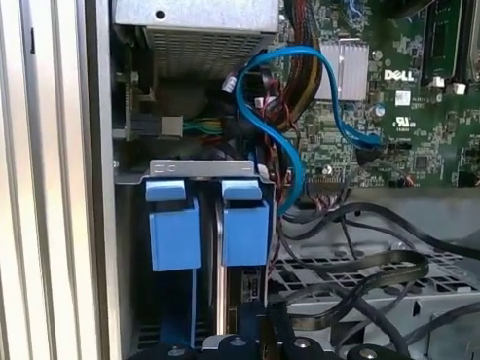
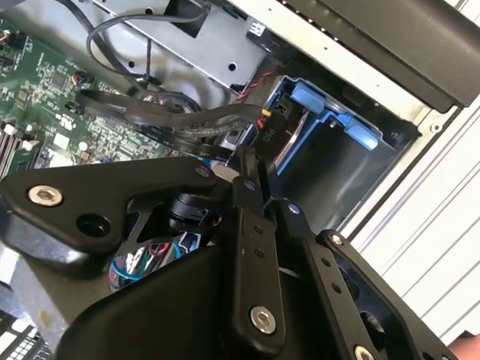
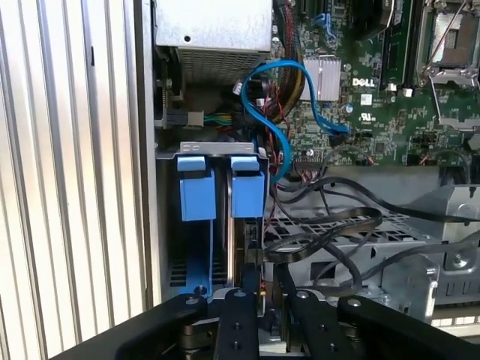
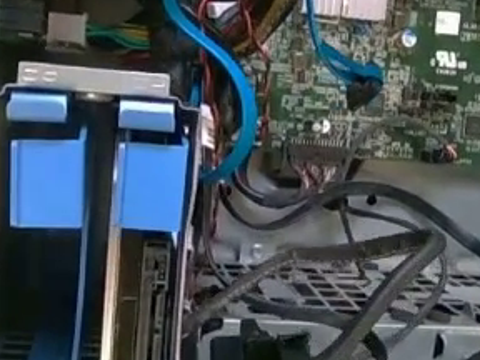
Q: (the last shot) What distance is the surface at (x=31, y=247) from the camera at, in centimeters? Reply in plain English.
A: The camera is 33.1 cm from the surface at (x=31, y=247).
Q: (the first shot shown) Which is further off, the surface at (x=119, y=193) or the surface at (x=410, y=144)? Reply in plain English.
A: My answer is the surface at (x=410, y=144).
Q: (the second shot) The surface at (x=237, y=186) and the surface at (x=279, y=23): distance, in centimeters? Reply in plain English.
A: roughly 7.0 cm
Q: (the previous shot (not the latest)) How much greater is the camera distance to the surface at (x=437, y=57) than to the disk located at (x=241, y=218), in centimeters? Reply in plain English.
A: 13.9 cm farther.
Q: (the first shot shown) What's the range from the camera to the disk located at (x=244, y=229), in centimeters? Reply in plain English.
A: I'd estimate 16.8 cm.
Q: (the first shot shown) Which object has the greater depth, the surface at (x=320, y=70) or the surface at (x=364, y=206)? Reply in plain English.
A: Probably the surface at (x=364, y=206).
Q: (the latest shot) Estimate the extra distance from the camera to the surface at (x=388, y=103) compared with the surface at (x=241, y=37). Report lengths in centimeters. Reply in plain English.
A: Around 7.3 cm deeper.
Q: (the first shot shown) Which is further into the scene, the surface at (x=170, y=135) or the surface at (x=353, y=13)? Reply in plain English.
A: Farther: the surface at (x=353, y=13)
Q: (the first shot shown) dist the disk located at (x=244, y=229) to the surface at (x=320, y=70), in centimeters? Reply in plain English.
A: Roughly 12.2 cm in a straight line.
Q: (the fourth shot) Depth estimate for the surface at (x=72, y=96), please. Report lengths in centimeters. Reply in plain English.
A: The camera is 19.3 cm from the surface at (x=72, y=96).
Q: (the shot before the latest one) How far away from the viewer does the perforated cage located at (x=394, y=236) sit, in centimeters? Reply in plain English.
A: It's roughly 29.2 cm from the lens.
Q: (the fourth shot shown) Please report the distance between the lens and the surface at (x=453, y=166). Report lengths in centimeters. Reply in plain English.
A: Somewhere near 36.9 cm.
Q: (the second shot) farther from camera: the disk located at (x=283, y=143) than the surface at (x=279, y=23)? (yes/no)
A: yes
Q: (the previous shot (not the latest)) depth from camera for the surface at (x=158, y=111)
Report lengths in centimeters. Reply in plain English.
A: Approximately 17.8 cm.
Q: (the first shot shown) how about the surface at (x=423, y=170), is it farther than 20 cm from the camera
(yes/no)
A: yes
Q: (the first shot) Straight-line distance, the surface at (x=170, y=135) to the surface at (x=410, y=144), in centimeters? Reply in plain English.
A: That's roughly 21.7 cm.
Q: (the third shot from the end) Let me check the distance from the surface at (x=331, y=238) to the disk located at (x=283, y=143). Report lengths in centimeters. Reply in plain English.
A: That's roughly 6.5 cm.
